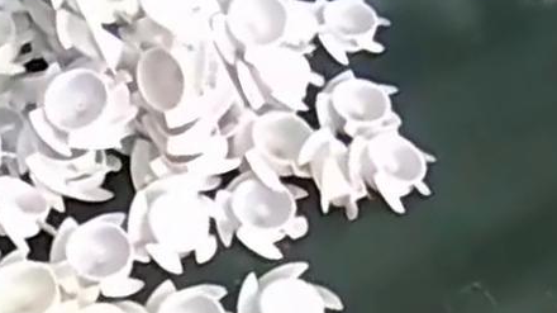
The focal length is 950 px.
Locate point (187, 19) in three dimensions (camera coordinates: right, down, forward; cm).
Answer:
(-4.0, -6.1, 42.0)

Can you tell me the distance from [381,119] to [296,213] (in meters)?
0.072

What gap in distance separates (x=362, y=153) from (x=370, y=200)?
0.071 ft

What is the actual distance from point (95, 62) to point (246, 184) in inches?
3.49

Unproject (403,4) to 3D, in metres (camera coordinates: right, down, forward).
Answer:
(0.071, -0.087, 0.556)

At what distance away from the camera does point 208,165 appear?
415 mm

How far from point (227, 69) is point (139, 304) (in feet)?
0.382

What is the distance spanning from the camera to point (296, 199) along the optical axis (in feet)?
1.399

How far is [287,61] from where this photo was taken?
44.7 centimetres

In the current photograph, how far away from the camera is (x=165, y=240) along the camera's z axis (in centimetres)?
40.5

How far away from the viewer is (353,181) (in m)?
0.439

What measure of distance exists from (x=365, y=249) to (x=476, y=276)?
5.0 cm

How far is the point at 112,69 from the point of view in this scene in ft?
1.328

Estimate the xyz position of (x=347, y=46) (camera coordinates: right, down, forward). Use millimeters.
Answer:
(35, -57, 496)

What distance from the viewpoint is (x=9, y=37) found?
0.426 meters

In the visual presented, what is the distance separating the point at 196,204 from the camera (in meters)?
0.416

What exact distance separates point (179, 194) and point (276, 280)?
5.6 cm

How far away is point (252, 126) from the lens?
0.432 metres
